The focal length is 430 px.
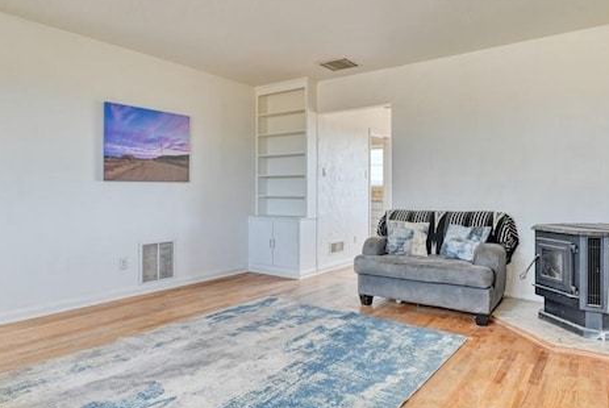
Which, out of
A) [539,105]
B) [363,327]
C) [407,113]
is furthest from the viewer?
[407,113]

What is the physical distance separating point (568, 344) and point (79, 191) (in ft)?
13.5

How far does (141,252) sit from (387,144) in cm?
462

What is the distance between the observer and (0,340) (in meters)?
3.09

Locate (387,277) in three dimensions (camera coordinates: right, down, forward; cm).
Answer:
(74, 65, 393)

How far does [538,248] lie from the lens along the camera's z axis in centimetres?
360

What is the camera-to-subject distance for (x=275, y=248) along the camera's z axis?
18.3 ft

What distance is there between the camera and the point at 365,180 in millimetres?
6756

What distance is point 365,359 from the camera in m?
2.77

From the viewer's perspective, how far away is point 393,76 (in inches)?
197

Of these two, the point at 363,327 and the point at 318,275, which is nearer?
the point at 363,327

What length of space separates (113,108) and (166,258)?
169 cm

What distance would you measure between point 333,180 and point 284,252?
1.26 m

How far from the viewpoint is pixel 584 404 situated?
2.25m

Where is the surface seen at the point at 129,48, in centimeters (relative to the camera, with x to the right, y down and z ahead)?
(-177, -158, 426)

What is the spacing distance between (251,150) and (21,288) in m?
3.19

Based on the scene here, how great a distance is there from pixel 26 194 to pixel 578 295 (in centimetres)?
438

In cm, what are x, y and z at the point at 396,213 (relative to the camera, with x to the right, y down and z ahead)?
(97, 10, 462)

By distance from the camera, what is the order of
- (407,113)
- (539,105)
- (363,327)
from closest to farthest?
(363,327) < (539,105) < (407,113)

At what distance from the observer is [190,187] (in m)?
5.01

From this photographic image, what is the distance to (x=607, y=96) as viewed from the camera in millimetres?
3798

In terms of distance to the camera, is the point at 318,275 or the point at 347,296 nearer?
the point at 347,296

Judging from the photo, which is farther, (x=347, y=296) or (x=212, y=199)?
(x=212, y=199)
